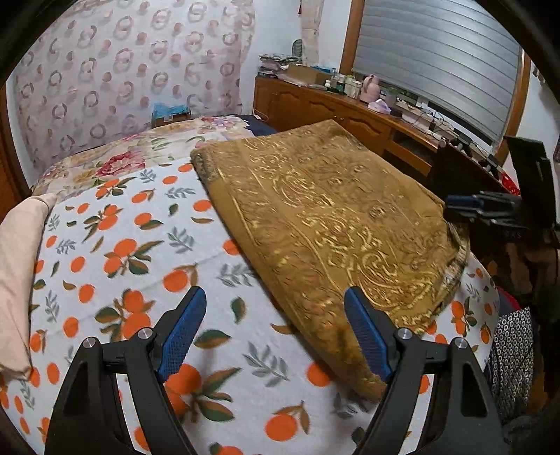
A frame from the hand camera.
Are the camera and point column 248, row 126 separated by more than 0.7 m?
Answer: Yes.
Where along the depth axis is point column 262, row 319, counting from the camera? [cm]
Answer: 15.3 cm.
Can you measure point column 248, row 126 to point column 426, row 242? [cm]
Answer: 122.0 cm.
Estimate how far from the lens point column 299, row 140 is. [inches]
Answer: 13.2 in.
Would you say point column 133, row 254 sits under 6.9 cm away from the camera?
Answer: No.
